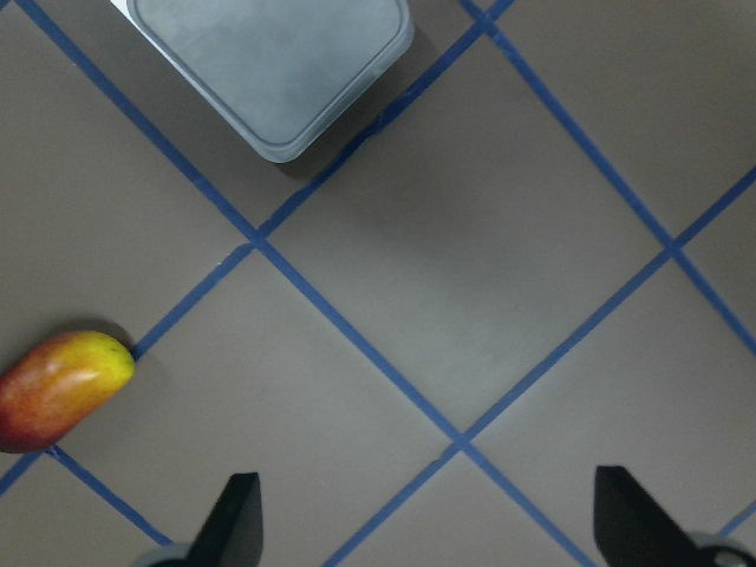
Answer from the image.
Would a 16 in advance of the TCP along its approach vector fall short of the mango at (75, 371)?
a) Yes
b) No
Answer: b)
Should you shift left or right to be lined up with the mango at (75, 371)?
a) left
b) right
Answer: a)
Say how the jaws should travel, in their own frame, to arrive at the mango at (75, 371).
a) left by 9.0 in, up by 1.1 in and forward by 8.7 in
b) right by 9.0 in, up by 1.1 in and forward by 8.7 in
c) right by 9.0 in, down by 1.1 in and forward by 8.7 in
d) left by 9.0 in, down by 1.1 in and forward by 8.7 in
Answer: d)
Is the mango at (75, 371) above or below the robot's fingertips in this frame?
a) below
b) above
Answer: b)
